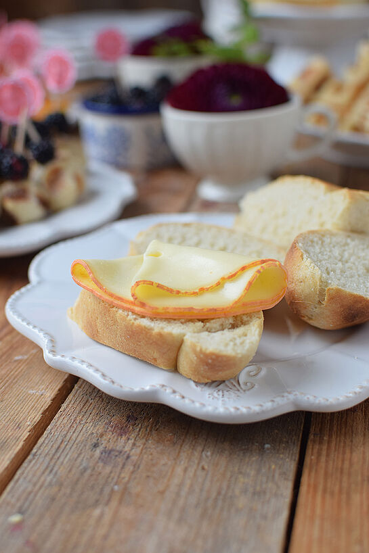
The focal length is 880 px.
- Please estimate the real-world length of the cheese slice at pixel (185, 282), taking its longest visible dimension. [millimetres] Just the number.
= 105
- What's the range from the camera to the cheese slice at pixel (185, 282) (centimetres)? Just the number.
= 43.2
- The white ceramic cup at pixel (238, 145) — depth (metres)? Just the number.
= 0.612
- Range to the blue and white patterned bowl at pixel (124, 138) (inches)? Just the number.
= 27.3
